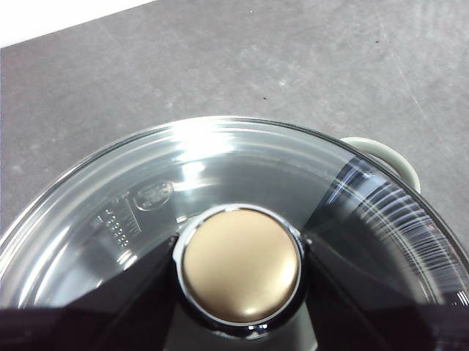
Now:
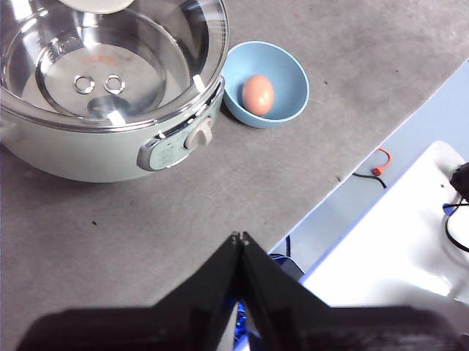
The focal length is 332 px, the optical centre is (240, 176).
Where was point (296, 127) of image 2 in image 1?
out of view
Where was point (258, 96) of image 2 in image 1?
out of view
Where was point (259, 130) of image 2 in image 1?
out of view
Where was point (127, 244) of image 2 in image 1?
out of view
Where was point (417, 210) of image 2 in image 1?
out of view
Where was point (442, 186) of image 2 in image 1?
out of view
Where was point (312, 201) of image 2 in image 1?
out of view
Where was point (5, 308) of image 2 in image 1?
out of view
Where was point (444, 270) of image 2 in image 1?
out of view
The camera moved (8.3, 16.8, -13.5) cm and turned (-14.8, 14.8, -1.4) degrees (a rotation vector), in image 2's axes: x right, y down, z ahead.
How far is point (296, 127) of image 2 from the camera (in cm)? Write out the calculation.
Match in image 1: out of view, so can't triangulate
Depth ~ 47.6 cm
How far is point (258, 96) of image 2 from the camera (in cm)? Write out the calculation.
Match in image 1: out of view, so can't triangulate
Depth ~ 42.9 cm
